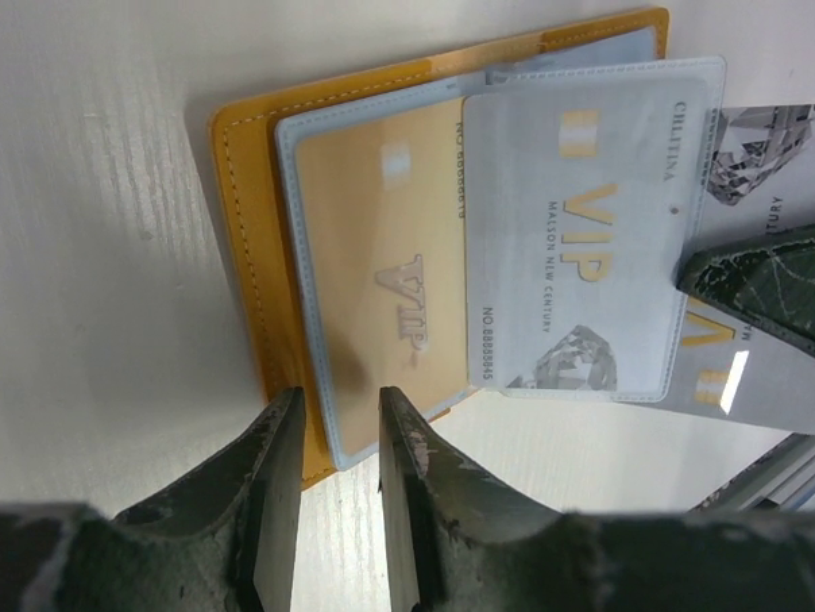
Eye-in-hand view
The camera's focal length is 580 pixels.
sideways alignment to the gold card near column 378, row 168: right: 9 mm
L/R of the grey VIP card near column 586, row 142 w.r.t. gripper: right
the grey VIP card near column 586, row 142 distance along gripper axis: 43 mm
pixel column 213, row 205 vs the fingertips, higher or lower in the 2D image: higher
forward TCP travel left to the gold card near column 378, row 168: 33 mm
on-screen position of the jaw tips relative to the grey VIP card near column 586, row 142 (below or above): below
